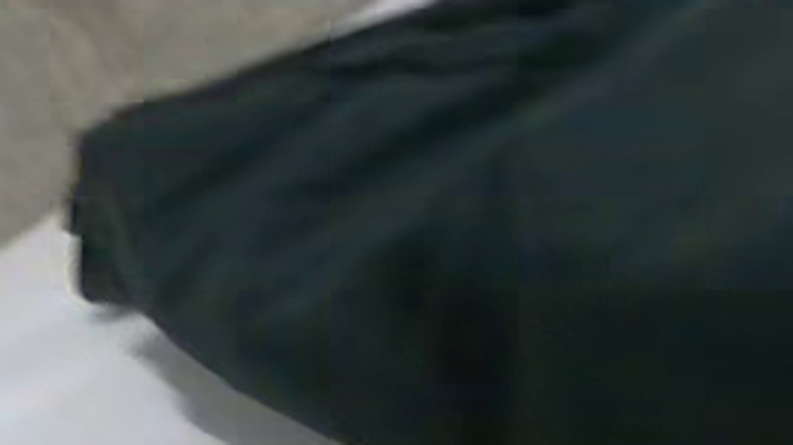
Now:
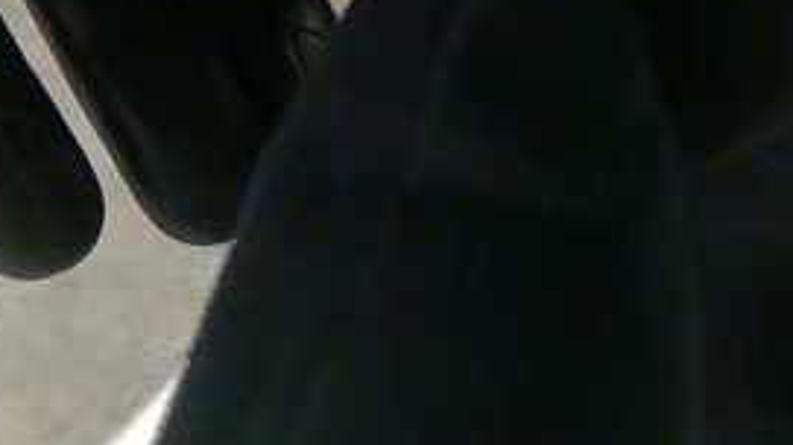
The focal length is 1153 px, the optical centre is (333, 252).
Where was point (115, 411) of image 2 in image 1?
out of view
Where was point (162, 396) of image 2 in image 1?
out of view
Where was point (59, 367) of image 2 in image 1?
out of view
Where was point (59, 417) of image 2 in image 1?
out of view
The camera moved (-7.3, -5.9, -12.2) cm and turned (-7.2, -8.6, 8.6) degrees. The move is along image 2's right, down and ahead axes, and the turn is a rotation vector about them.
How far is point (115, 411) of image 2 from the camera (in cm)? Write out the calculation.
Match in image 1: out of view, so can't triangulate
Estimated depth ≈ 75.6 cm
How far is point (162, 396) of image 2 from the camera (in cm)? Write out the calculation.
Match in image 1: out of view, so can't triangulate
Estimated depth ≈ 75.6 cm
